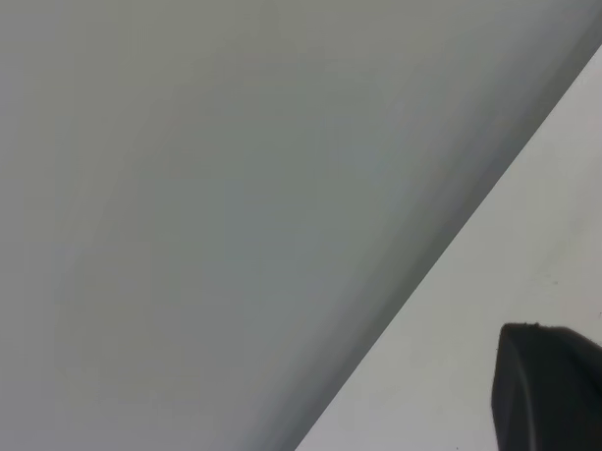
### Camera-to-spot at pixel (61, 83) range, in meters?
approximately 0.501 m

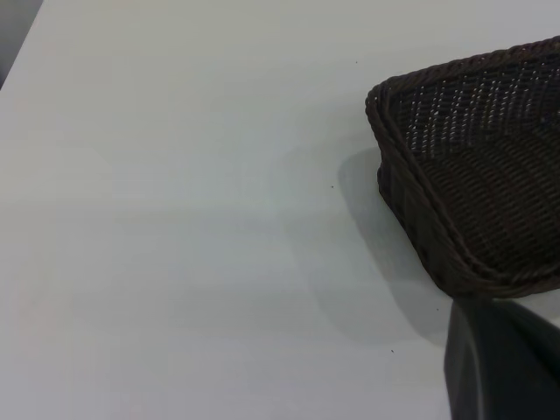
### Camera-to-spot at pixel (141, 350) range, in meters?
approximately 0.412 m

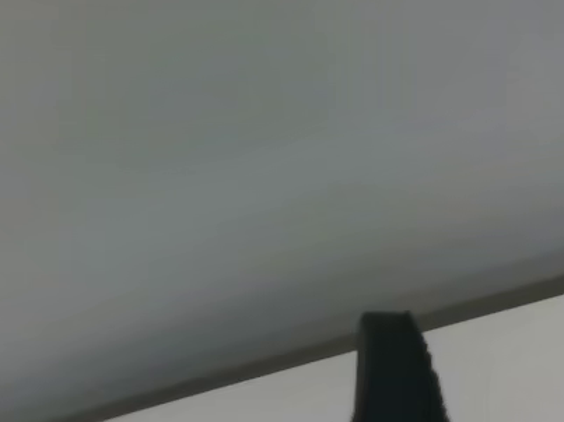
### Camera-to-spot at pixel (21, 69) range, in meters?
approximately 0.399 m

